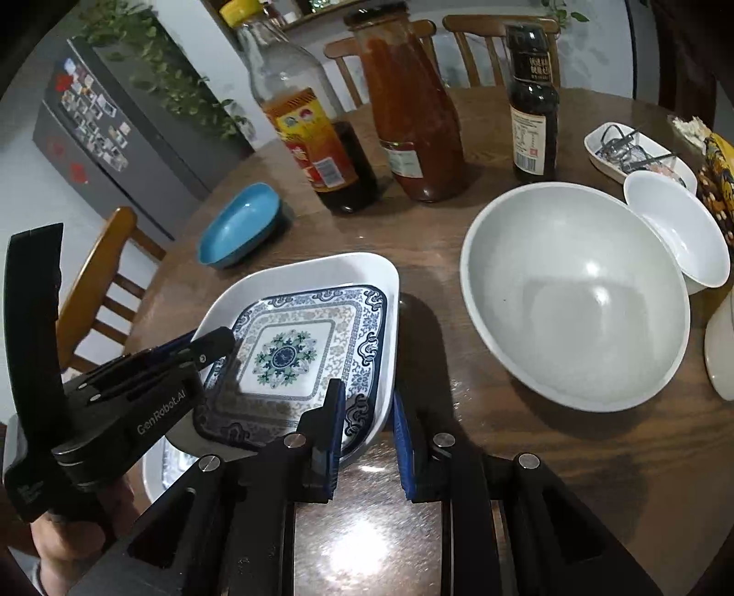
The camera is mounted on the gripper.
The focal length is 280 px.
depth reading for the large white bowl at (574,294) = 6.1in
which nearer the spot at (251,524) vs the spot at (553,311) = The spot at (251,524)
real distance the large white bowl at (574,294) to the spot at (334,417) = 6.9in
